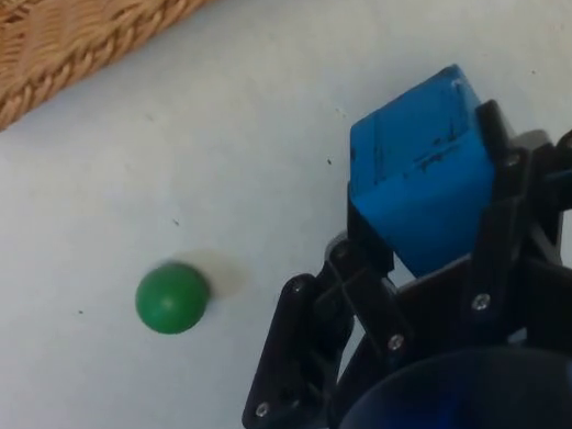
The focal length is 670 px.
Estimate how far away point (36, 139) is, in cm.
37.8
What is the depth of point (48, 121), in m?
0.370
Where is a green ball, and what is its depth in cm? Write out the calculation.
Pixel: (174, 292)
Edges: (146, 324), (198, 272)
Span in the image = sqrt((198 - 146)**2 + (324 - 272)**2) = 74 px
True span ~ 4.4 cm
Distance = focal length * true span / span in the image = 670 * 4.4 / 74 = 39.8 cm
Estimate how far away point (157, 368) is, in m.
0.494
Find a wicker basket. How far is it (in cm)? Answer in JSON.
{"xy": [59, 32], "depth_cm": 28.9}
